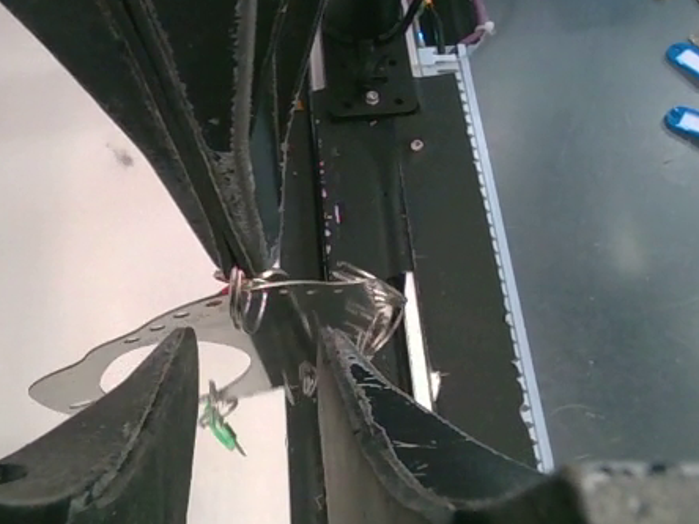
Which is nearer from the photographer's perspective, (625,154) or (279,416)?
(279,416)

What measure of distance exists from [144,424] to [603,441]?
409 mm

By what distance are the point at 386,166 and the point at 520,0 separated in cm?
21.1

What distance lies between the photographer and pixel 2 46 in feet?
1.857

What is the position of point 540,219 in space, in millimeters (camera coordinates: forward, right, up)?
(510, 136, 31)

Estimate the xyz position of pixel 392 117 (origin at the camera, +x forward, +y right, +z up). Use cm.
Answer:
(54.2, 3.2, 11.4)

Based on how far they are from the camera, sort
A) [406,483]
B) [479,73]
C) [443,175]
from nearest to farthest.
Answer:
1. [406,483]
2. [443,175]
3. [479,73]

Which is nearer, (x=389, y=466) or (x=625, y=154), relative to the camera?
(x=389, y=466)

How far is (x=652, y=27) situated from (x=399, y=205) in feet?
0.912

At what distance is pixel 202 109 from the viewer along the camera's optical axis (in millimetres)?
101

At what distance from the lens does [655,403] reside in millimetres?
455

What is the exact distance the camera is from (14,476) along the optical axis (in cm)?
6.8

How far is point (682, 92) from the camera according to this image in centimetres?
56.8

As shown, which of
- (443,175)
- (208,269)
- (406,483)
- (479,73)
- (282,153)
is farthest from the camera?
(479,73)

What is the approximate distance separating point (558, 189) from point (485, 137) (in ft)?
0.220

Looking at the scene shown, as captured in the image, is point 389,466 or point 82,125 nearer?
point 389,466

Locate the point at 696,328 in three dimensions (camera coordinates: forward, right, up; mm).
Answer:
(480, 228, -44)

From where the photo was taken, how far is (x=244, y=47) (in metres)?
0.093

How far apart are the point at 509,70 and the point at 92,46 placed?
1.717 ft

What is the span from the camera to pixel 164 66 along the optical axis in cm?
9.4

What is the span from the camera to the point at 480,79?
56.6cm

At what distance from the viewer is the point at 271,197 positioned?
0.133 meters

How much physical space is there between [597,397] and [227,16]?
423mm
